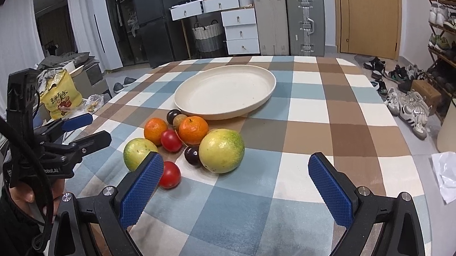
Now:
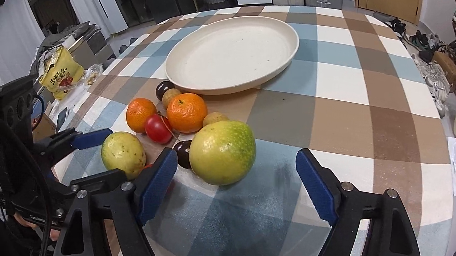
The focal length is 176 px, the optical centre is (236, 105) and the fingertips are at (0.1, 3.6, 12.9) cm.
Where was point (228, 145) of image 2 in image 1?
[227, 140]
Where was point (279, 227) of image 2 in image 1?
[264, 202]
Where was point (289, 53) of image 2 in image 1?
[269, 91]
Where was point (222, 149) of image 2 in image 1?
[223, 143]
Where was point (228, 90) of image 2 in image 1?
[224, 115]
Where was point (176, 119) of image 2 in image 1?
[187, 132]
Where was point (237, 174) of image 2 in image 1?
[232, 160]
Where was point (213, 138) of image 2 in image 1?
[216, 136]
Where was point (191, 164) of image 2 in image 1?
[200, 155]
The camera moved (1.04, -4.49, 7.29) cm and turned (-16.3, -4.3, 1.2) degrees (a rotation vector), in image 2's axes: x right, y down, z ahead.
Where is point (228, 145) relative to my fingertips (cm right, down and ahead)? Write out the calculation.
Match in image 1: (227, 140)
Lens distortion: small
Corrected for the turn = (227, 140) rotated by (16.3, 4.3, -1.2) degrees = (241, 89)
Disparity in y = 89 − 145 = -56 px
Pixels from centre = 89 − 105 = -16 px
Depth = (focal length × move down − pixels from centre × move ahead) ÷ disparity = (176 × (-4.49) − (-16) × 7.29) ÷ (-56) = (-790.24 − (-116.64)) ÷ (-56) = -673.6 ÷ (-56) = 12.0 cm
Right of the camera = (x − centre x) × depth ÷ focal length = (228 − 236) × 12.0 ÷ 176 = -0.5 cm
Down from the camera = (y − centre y) × depth ÷ focal length = (145 − 105) × 12.0 ÷ 176 = 2.7 cm
Offset = (right, down, depth) − fingertips = (-0.5, 2.7, 12.0) − (0.1, 3.6, 12.9) = (-0.6, -0.9, -0.9) cm
If I closed now, would that point be between the fingertips? maybe
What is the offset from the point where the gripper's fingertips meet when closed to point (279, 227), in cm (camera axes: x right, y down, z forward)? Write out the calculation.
Match in image 1: (264, 202)
Lens distortion: too large to triangulate
Depth ≈ 11.2 cm
Right of the camera ≈ 3.5 cm
Down from the camera ≈ 9.7 cm
Offset = (right, down, depth) − fingertips = (3.5, 9.7, 11.2) − (0.1, 3.6, 12.9) = (3.4, 6.1, -1.7) cm
If I closed now, would that point be between the fingertips? no
